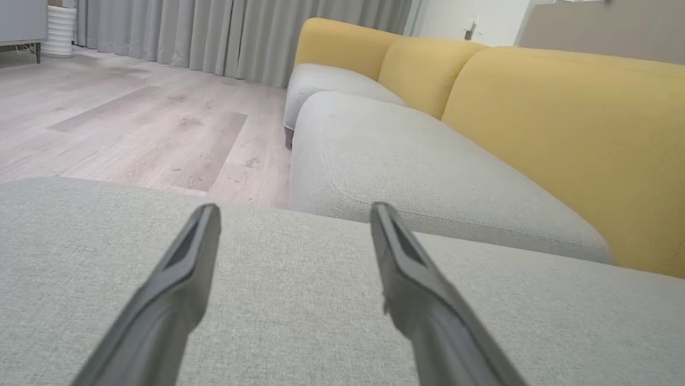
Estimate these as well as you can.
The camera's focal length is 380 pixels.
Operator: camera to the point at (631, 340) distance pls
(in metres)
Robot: 0.356 metres
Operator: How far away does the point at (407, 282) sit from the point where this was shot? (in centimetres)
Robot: 8.2 centimetres
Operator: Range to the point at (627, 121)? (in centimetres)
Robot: 83.5 centimetres
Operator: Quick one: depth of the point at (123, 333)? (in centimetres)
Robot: 6.2 centimetres
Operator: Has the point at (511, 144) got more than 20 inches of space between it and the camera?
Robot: yes
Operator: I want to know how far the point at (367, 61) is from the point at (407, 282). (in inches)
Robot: 111.4 inches
